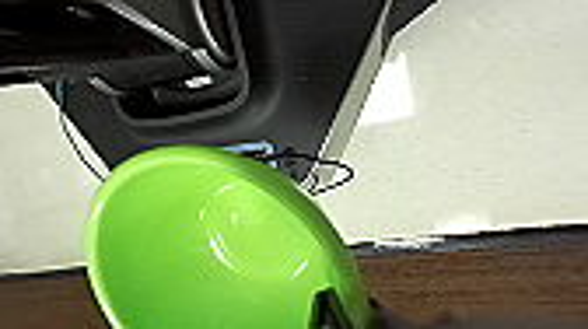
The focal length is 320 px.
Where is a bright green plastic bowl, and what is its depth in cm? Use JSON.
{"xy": [218, 250], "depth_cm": 17.7}
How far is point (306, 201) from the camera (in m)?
0.14
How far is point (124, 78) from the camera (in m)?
0.41
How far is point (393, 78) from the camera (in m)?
0.68
